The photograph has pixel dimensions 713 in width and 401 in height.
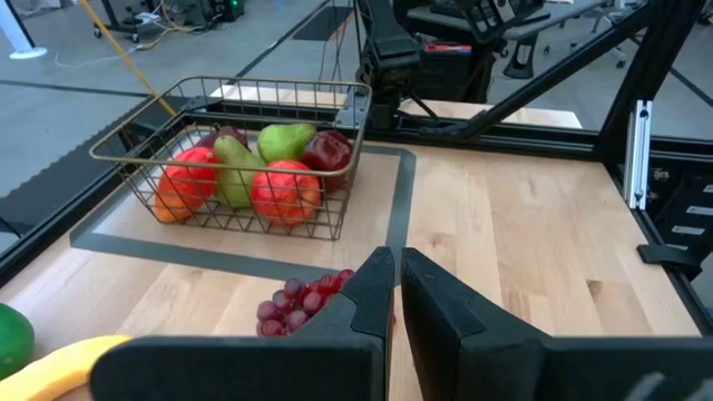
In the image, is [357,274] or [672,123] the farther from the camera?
[672,123]

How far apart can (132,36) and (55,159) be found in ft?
8.263

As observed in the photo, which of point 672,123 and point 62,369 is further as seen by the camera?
point 672,123

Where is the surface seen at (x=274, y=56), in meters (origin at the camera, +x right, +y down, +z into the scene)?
(-0.829, -1.448, 3.520)

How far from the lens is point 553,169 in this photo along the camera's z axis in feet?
1.810

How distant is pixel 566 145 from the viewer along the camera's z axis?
57.7cm

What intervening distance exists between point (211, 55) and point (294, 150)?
142.99 inches

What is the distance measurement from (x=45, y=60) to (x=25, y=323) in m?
4.353

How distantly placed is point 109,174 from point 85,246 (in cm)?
13.2

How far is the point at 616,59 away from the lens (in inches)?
138.27

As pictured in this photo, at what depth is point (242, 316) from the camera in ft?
1.187

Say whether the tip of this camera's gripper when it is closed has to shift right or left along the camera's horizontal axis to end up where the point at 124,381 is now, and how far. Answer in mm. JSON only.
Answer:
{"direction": "left", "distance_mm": 34}

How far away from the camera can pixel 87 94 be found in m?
2.863

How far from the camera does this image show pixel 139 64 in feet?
11.121

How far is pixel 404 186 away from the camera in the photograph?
0.522 meters

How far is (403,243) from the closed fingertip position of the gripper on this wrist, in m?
0.332

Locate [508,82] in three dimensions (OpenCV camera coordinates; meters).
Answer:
(1.190, -0.964, 2.857)

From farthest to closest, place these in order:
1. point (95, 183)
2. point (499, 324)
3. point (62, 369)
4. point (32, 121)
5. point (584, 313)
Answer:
point (32, 121) > point (95, 183) > point (584, 313) > point (62, 369) > point (499, 324)

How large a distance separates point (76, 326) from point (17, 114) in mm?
3250

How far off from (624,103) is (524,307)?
13.99 inches

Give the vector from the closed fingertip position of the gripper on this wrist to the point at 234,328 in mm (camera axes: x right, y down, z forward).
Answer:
(-132, 103, 242)

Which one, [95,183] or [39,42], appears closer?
[95,183]

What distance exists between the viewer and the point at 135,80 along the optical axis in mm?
3098

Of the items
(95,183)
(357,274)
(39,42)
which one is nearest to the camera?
(357,274)

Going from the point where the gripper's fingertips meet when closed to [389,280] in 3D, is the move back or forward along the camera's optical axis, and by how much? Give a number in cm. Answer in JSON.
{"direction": "back", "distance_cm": 2.7}

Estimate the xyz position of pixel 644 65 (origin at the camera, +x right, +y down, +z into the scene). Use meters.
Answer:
(0.378, -0.184, 0.472)

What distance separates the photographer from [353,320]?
6.4cm
